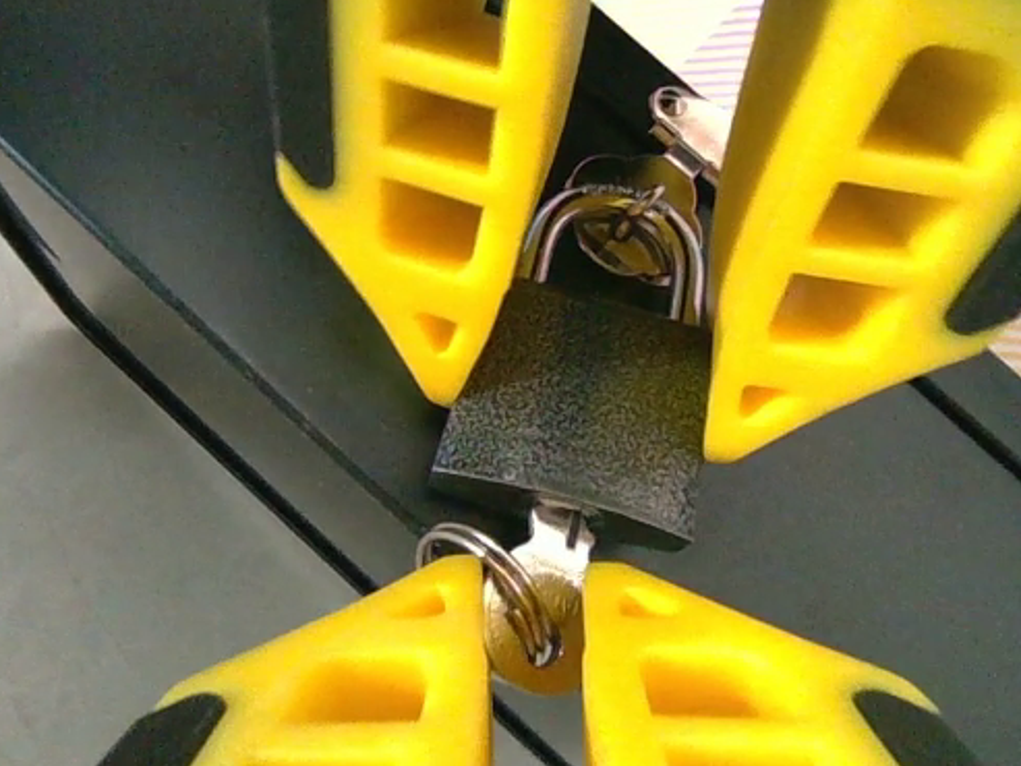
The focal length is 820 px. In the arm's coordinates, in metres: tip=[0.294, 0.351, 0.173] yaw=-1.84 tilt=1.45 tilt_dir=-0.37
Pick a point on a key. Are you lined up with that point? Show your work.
Key: pixel (549, 599)
Going straight down, the gripper lands at: (535, 607)
Gap right in the picture ≈ 0.002 m
Gap up in the picture ≈ 0.001 m
Picture right, in the arm's axes = (cos(yaw), sin(yaw)) = (cos(-1.84), sin(-1.84)) = (-0.266, -0.964)
Picture up, in the arm's axes = (-sin(yaw), cos(yaw)) = (0.964, -0.266)
Move = gap right * picture right + gap up * picture up = 0.002 * (-0.266, -0.964) + 0.001 * (0.964, -0.266) = (0.000, -0.002) m
New position = tip + move = (0.294, 0.351) + (0.000, -0.002) = (0.294, 0.349) m
Distance to move = sqrt(0.000^2 + (-0.002)^2) = 0.002 m
Lined up (within 0.02 m)? 0.002 < 0.02, so yes
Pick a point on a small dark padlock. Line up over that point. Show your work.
Small dark padlock: pixel (585, 402)
Going straight down, the gripper lands at: (535, 607)
Gap right in the picture ≈ -0.004 m
Gap up in the picture ≈ 0.019 m
Picture right, in the arm's axes = (cos(yaw), sin(yaw)) = (cos(-1.84), sin(-1.84)) = (-0.266, -0.964)
Picture up, in the arm's axes = (-sin(yaw), cos(yaw)) = (0.964, -0.266)
Move = gap right * picture right + gap up * picture up = -0.004 * (-0.266, -0.964) + 0.019 * (0.964, -0.266) = (0.019, -0.001) m
New position = tip + move = (0.294, 0.351) + (0.019, -0.001) = (0.313, 0.350) m
Distance to move = sqrt(0.019^2 + (-0.001)^2) = 0.019 m
Lined up to begin with (within 0.02 m)? 0.019 < 0.02, so yes
